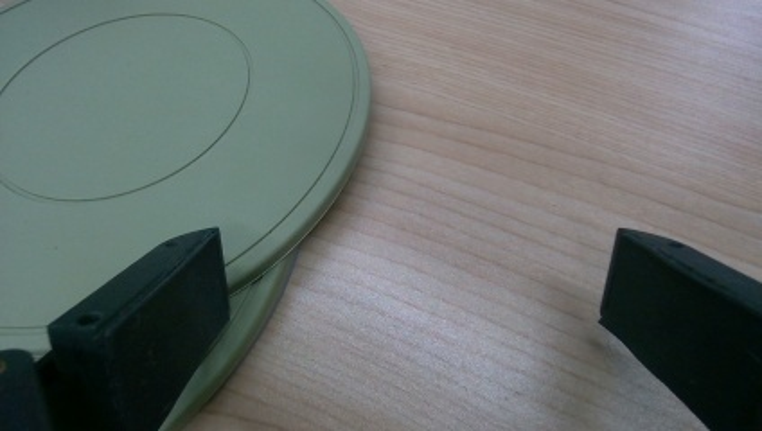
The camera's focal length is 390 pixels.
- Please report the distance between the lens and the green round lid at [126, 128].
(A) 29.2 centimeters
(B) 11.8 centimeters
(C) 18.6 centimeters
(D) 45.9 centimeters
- (B)
